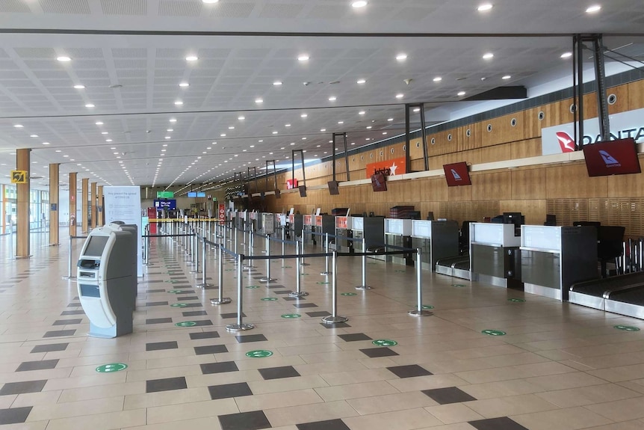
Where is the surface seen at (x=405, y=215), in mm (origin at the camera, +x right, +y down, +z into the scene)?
(2957, 0, 17094)

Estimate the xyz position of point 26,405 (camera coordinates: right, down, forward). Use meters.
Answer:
(-2.44, 1.58, 3.98)

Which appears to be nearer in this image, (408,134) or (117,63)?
(117,63)

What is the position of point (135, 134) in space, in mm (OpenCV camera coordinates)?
(-6907, -2990, 17844)

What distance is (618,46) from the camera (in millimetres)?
9203

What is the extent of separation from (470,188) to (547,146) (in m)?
3.67

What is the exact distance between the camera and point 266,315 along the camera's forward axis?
760cm

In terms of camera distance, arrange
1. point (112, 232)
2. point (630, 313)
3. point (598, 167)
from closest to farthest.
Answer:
1. point (112, 232)
2. point (630, 313)
3. point (598, 167)

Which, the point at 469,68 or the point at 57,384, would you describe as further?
the point at 469,68

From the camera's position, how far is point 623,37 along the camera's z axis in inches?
335

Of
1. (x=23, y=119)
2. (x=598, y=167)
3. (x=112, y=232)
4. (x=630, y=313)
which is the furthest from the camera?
(x=23, y=119)

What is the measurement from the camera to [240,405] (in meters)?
4.00

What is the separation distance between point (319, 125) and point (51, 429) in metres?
14.7

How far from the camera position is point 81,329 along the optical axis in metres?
6.69

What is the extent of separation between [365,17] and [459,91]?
20.9 ft

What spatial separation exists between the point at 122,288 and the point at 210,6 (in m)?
3.93

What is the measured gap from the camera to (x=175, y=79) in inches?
406

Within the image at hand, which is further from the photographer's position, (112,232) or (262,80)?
(262,80)

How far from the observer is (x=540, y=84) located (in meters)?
12.9

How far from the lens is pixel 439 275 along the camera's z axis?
12.5 m

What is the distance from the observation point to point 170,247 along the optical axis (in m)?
21.1

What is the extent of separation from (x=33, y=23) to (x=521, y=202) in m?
12.5

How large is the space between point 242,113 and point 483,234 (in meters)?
7.82
